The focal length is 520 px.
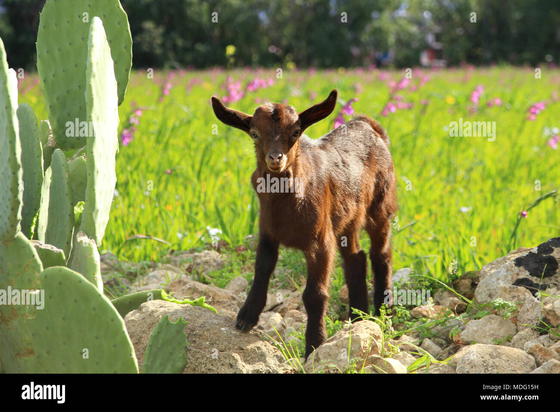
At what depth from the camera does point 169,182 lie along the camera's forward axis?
6176mm

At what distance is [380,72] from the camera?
19828mm

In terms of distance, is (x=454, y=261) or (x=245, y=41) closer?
(x=454, y=261)

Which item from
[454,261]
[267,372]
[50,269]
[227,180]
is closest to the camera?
[50,269]

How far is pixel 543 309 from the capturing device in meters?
3.05

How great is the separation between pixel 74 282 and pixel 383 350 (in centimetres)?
175

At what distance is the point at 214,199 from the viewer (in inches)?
225

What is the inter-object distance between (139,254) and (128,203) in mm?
843

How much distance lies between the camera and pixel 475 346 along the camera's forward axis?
2.86m

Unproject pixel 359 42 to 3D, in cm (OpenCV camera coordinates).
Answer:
(654, -1355, 4275)

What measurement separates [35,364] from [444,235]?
146 inches

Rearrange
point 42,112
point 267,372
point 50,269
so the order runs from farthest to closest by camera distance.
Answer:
point 42,112, point 267,372, point 50,269

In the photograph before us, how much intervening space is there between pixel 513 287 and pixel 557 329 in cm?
38

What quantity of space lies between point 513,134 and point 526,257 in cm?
680

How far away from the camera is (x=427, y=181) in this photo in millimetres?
6535

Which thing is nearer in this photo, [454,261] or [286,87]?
[454,261]

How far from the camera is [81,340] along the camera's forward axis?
2266 mm

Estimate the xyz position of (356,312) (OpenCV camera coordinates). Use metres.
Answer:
(0.47, 0.65, 3.17)

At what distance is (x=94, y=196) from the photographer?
2500 millimetres

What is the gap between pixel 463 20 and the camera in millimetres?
48812

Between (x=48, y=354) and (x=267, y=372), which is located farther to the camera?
(x=267, y=372)

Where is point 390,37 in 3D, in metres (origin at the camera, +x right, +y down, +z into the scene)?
(9.32, -14.28, 43.78)

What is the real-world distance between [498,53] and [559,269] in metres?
47.4
